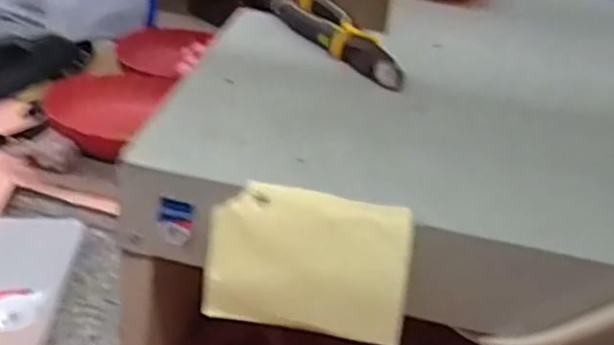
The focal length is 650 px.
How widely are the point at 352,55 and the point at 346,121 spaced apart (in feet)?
0.327

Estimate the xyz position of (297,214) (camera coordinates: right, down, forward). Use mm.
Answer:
(-5, 22, 333)

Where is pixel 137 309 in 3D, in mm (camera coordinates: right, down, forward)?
(-105, 85, 389)

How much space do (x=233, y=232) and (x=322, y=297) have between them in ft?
0.187

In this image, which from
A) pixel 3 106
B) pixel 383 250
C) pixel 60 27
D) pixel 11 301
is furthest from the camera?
pixel 60 27

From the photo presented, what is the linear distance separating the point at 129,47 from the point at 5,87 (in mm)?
239

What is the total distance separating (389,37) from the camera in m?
0.623

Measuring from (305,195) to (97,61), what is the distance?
0.853 metres

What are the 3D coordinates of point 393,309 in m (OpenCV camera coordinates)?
(0.042, 0.068, 0.332)

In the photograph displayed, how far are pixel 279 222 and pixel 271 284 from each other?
3.3 centimetres

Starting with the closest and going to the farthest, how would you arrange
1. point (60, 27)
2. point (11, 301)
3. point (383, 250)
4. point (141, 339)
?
point (383, 250), point (141, 339), point (11, 301), point (60, 27)

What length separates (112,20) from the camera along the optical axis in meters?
2.238

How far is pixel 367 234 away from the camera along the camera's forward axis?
1.079 ft

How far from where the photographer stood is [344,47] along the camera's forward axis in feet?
1.668

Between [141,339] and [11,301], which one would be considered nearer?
[141,339]

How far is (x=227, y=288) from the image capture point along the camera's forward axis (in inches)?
13.40

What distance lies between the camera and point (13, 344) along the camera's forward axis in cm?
51.7

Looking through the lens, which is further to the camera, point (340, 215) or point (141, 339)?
point (141, 339)

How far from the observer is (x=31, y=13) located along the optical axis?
2029 millimetres

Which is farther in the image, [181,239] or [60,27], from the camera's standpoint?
[60,27]

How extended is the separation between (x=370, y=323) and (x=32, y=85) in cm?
80.9

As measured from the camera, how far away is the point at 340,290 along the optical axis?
1.100ft

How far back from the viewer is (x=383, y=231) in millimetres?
328
